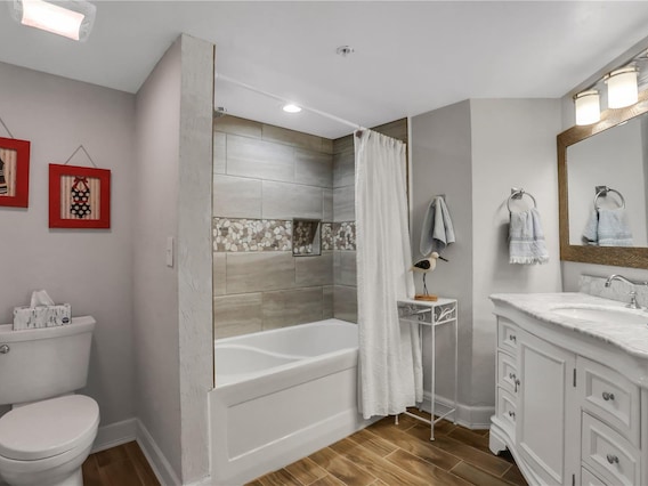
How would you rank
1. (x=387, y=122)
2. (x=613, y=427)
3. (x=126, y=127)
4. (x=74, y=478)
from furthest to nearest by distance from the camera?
(x=387, y=122), (x=126, y=127), (x=74, y=478), (x=613, y=427)

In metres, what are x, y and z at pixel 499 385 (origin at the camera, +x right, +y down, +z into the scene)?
(1.09, 0.88, 2.19)

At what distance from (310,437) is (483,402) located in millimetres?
1263

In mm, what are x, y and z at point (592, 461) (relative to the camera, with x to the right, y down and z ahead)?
(1049, 852, 1371)

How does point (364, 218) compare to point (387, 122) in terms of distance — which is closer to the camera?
point (364, 218)

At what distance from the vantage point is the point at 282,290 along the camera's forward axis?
321 centimetres

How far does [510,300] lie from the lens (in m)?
2.01

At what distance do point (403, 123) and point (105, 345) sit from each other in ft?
8.95

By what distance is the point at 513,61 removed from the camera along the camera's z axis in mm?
2012

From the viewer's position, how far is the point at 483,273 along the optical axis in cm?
251

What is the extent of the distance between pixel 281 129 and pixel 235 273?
134 centimetres

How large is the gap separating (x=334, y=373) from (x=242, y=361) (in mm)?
873

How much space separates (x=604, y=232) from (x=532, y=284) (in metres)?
0.55

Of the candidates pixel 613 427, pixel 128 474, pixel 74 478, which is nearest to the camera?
pixel 613 427

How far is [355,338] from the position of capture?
323 cm

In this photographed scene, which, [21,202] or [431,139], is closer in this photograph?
[21,202]

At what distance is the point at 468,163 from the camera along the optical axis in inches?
99.8

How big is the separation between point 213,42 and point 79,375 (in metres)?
2.00

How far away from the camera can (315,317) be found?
3.44m

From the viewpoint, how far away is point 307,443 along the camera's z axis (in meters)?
2.18

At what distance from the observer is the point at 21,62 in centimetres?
202

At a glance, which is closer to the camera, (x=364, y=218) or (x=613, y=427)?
(x=613, y=427)

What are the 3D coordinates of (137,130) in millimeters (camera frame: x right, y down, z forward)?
(-1230, -742, 2350)
